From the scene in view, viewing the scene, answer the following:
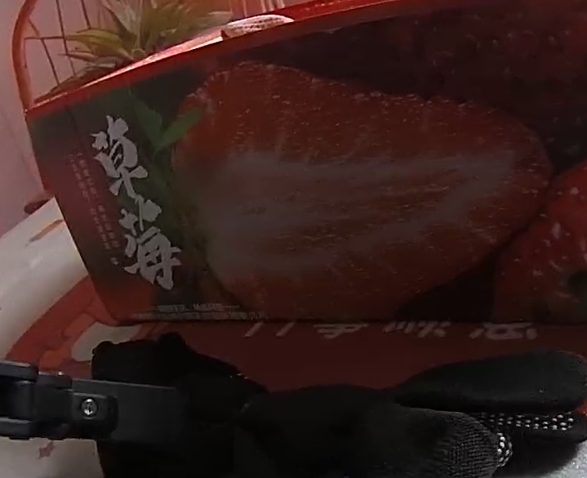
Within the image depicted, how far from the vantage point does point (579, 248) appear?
0.20m

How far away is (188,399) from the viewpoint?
0.20m

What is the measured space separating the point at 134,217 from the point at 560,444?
0.22 m

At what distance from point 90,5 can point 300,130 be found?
0.74 m

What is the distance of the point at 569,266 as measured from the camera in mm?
210

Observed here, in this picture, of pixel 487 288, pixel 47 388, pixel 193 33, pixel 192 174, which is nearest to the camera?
pixel 47 388

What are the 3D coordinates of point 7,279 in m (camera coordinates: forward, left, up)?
(0.496, 0.253, -0.026)

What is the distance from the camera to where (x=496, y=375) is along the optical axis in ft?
0.54

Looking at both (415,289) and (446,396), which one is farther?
(415,289)

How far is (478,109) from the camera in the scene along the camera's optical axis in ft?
0.65

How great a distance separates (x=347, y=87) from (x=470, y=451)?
0.14 metres

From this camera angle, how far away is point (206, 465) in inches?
7.73

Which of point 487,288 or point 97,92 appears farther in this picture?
point 97,92

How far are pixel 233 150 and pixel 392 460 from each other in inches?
6.30

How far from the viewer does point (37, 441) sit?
26.0 cm

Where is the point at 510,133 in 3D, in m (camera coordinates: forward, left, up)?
(0.197, -0.072, 0.038)

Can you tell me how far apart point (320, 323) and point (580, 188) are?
0.13 metres

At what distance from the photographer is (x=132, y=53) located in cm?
86.8

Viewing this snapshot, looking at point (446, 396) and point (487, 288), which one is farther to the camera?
point (487, 288)

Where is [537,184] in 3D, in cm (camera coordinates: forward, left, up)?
(20.1, -8.4, 2.1)

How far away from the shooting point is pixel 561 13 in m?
0.17

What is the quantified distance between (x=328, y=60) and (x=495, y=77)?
59 mm

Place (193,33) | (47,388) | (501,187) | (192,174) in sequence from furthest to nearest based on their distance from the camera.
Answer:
1. (193,33)
2. (192,174)
3. (501,187)
4. (47,388)
